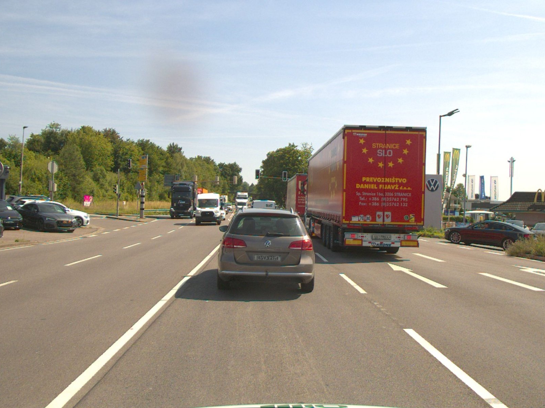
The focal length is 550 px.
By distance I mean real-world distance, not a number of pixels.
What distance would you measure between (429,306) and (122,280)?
6.18 m

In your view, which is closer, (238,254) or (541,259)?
(238,254)

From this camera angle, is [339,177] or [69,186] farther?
[69,186]

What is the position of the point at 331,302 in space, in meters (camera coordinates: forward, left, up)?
(8.91, -0.95, -1.52)

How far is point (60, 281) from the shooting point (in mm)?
11198

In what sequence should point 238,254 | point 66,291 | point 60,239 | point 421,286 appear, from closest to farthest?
point 238,254 → point 66,291 → point 421,286 → point 60,239

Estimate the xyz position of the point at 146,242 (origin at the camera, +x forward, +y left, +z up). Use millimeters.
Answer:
(23383, 5339, -1571)

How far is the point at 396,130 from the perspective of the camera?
1675 cm

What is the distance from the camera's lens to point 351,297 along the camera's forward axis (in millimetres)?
9442

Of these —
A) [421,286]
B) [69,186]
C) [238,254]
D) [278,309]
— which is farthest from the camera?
[69,186]

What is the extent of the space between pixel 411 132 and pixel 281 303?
383 inches

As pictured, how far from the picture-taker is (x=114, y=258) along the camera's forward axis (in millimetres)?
16513

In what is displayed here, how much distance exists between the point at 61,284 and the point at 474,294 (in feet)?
26.0

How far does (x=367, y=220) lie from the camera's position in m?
16.8

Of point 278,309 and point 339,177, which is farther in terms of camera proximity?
point 339,177

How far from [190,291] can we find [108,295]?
140cm

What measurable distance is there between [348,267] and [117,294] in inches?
274

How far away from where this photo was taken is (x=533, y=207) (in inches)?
1972

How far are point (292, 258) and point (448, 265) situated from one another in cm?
785

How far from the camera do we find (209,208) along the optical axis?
4447 cm

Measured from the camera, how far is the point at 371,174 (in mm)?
16791

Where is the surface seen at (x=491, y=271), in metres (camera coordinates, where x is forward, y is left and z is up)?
(14.15, -5.63, -1.65)

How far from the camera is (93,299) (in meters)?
9.17
